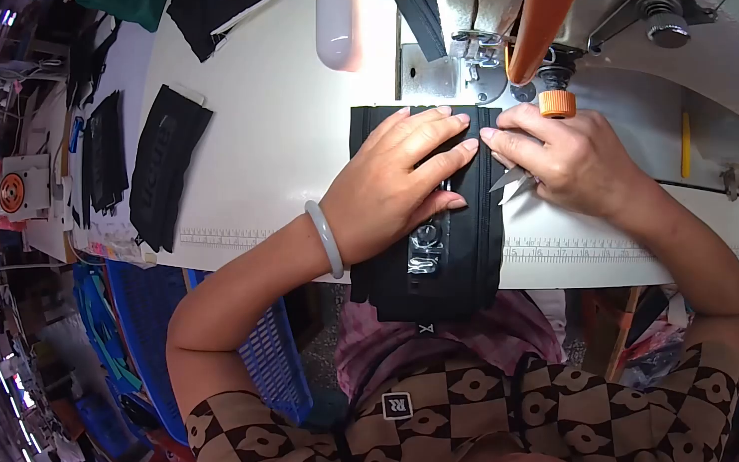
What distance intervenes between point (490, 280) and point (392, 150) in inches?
5.73

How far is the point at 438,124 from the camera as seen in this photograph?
0.224 meters

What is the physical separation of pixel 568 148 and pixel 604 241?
13.0cm

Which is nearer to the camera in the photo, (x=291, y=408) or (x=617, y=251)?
(x=617, y=251)

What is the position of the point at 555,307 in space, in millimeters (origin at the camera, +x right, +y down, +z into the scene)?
(311, 132, 436)

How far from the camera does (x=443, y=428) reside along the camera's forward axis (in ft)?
0.756

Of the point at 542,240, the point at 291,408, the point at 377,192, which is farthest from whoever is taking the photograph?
the point at 291,408

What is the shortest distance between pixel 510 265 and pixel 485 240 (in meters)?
0.036

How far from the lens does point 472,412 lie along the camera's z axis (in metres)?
0.241

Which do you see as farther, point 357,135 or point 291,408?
point 291,408

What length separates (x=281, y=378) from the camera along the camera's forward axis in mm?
720

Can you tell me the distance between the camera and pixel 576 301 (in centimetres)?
91.0

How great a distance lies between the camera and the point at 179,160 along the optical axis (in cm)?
31.3

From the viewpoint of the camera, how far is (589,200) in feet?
0.608

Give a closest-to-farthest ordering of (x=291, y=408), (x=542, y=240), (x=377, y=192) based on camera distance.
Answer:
(x=377, y=192), (x=542, y=240), (x=291, y=408)

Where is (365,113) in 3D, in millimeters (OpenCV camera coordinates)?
(-6, -107, 266)

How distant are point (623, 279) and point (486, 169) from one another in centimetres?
18.0

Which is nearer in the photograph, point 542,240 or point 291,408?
point 542,240

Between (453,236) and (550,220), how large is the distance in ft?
0.310

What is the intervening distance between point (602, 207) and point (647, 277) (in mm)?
121

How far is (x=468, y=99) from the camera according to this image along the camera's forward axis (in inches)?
9.61

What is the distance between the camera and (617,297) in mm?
493

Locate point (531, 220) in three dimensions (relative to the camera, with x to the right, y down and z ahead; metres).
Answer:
(0.146, -0.009, 0.250)
